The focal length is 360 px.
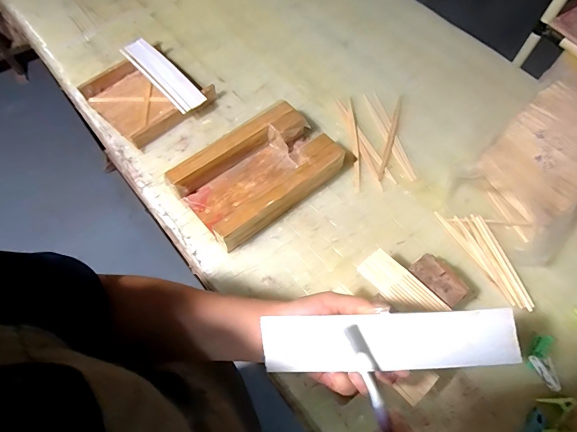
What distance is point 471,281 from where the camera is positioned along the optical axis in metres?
0.593

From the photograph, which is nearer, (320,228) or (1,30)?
(320,228)

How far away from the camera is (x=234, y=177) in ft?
2.229

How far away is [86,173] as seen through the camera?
178.6 centimetres

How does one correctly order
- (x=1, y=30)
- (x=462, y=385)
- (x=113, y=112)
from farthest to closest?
(x=1, y=30) > (x=113, y=112) > (x=462, y=385)

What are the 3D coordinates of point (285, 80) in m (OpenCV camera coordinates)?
(-0.005, -0.301, 0.805)

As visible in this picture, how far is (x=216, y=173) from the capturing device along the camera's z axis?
0.669 metres

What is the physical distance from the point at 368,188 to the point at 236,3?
0.618m

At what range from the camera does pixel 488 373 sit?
0.531 metres

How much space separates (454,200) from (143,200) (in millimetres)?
587

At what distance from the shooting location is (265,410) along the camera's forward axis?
4.010 feet

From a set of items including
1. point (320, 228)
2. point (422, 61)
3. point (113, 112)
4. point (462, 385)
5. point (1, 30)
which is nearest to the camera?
point (462, 385)

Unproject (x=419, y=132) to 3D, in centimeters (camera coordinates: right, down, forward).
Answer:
(27.3, -17.4, 74.7)

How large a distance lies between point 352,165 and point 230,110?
0.954ft

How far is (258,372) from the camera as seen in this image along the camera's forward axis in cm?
126.8

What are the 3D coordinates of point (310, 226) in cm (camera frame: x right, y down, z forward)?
(4.1, 1.9, 64.7)

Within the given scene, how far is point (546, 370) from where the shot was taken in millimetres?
520

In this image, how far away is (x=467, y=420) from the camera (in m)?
0.510

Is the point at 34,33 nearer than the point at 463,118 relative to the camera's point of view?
No

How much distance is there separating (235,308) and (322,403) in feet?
0.769

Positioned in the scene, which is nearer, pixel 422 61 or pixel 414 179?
pixel 414 179

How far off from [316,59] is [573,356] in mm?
752

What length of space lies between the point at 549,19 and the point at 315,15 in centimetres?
57.2
